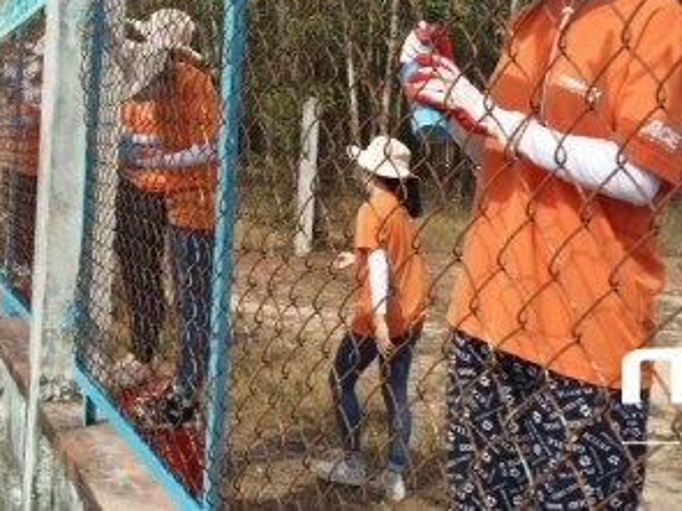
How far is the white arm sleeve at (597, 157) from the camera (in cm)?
148.6
